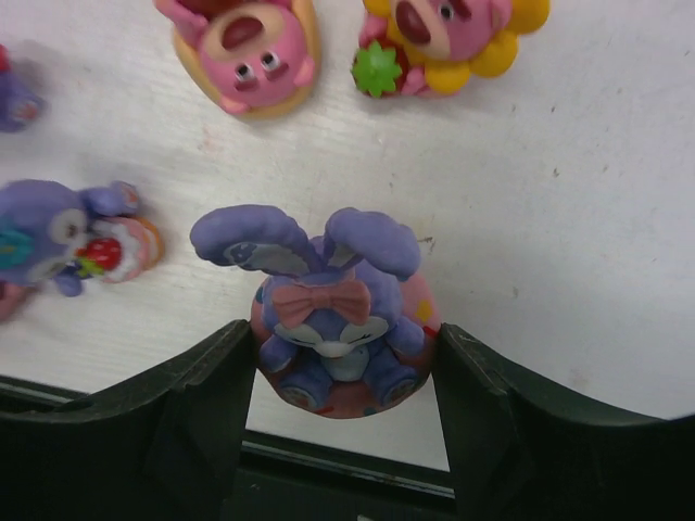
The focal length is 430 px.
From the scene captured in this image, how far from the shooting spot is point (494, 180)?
180 millimetres

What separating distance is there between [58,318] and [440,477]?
0.634 ft

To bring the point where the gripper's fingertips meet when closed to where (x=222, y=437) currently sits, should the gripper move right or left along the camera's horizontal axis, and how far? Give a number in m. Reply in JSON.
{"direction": "left", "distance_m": 0.028}

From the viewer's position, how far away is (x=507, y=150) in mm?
177

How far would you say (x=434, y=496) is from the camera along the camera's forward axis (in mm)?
210

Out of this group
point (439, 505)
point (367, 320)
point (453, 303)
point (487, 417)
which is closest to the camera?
point (487, 417)

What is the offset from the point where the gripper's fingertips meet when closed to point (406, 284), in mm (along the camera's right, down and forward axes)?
(21, -11, -22)

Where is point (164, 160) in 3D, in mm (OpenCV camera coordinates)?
(-75, -41, 177)

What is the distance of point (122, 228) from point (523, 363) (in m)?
0.180

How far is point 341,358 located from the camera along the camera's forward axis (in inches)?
4.78

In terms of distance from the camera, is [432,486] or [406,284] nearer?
[406,284]

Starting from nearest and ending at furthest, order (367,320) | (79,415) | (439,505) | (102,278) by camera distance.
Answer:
(79,415)
(367,320)
(102,278)
(439,505)

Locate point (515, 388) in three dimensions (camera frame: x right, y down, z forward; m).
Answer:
(0.033, 0.025, 0.083)

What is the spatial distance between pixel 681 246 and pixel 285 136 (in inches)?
7.02

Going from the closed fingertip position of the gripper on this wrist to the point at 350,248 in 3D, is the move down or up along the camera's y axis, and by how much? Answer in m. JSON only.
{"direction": "up", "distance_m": 0.021}

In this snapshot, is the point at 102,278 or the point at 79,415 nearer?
the point at 79,415

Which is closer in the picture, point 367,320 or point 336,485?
point 367,320

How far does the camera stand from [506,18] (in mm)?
122

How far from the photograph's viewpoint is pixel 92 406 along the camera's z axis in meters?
0.071

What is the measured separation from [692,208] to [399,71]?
143 mm

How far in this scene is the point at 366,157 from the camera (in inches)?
7.00

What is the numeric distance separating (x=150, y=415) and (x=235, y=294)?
120mm

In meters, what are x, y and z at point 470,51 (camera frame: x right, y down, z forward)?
(0.039, -0.065, 0.133)

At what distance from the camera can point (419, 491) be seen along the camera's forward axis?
20.9cm

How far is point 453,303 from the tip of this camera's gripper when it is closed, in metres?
0.065

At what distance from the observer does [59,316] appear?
0.190m

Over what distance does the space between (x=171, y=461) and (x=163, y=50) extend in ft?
0.515
